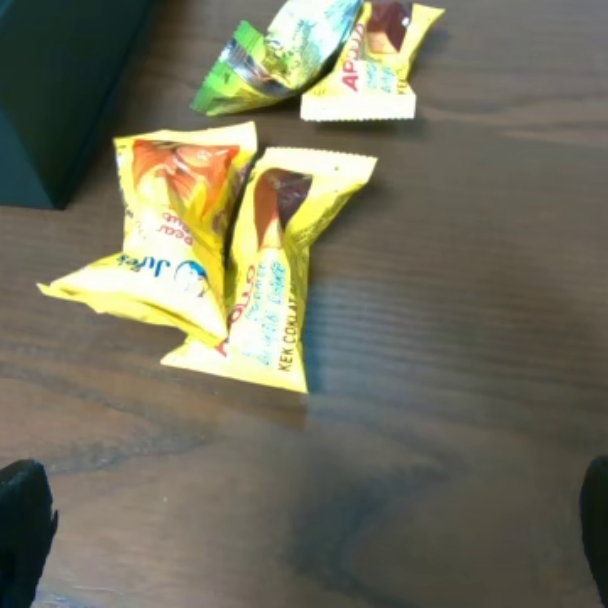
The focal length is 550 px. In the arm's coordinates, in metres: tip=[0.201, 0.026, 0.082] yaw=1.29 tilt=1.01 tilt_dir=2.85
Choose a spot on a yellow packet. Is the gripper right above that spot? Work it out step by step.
Yellow packet: at (306, 179)
Going straight down, the gripper lands at: (299, 574)
Offset right in the picture ~ 0.000 m
Offset up in the picture ~ 0.141 m
Picture right, in the arm's axes = (cos(yaw), sin(yaw)) = (cos(1.29), sin(1.29)) = (0.277, 0.961)
Picture up, in the arm's axes = (-sin(yaw), cos(yaw)) = (-0.961, 0.277)
Move = offset right * picture right + offset up * picture up = 0.000 * (0.277, 0.961) + 0.141 * (-0.961, 0.277) = (-0.136, 0.039) m
Target = tip + move = (0.201, 0.026) + (-0.136, 0.039) = (0.065, 0.065) m
Length of the move = sqrt((-0.136)**2 + 0.039**2) = 0.141 m
Lined up (within 0.02 m)? 0.141 >= 0.02, so no
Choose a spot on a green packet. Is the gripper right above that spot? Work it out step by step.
Green packet: at (269, 66)
Going straight down, the gripper lands at: (299, 574)
Offset right in the picture ~ -0.018 m
Offset up in the picture ~ 0.211 m
Picture right, in the arm's axes = (cos(yaw), sin(yaw)) = (cos(1.29), sin(1.29)) = (0.277, 0.961)
Picture up, in the arm's axes = (-sin(yaw), cos(yaw)) = (-0.961, 0.277)
Move = offset right * picture right + offset up * picture up = -0.018 * (0.277, 0.961) + 0.211 * (-0.961, 0.277) = (-0.208, 0.041) m
Target = tip + move = (0.201, 0.026) + (-0.208, 0.041) = (-0.007, 0.067) m
Length of the move = sqrt((-0.208)**2 + 0.041**2) = 0.212 m
Lined up (within 0.02 m)? 0.212 >= 0.02, so no
